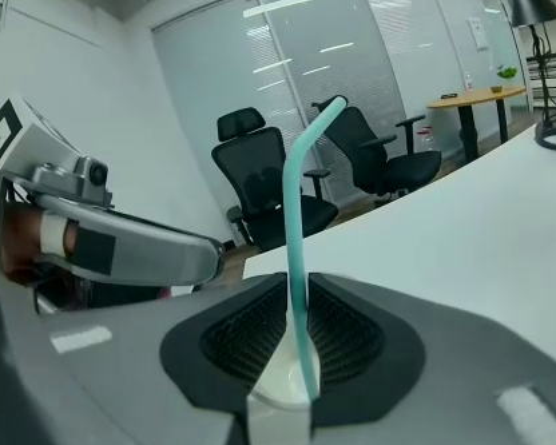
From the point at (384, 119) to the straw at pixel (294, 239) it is seven feet.
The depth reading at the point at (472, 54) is four feet.
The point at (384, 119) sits five feet from the camera.
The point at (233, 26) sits four feet from the camera.
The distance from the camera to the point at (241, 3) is four feet.
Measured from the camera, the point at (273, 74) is five feet away.
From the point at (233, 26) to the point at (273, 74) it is two feet.
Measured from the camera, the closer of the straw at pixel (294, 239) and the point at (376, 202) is the straw at pixel (294, 239).
